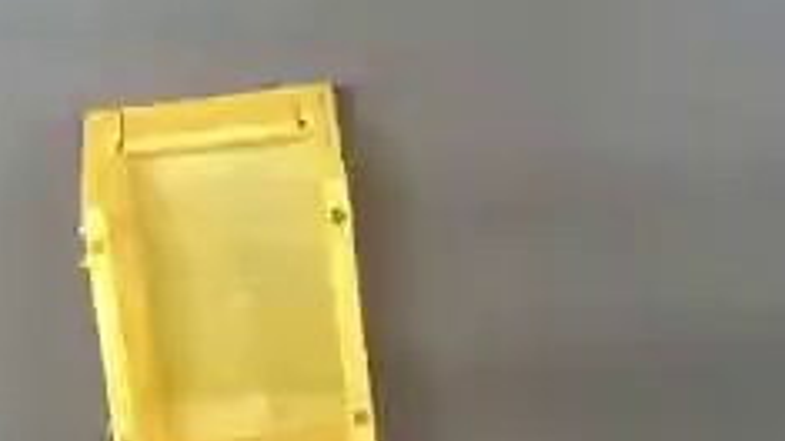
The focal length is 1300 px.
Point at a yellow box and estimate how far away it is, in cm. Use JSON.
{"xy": [232, 305], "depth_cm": 63.2}
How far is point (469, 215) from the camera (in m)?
0.629
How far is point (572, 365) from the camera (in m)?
0.641
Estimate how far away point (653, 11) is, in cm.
61.2
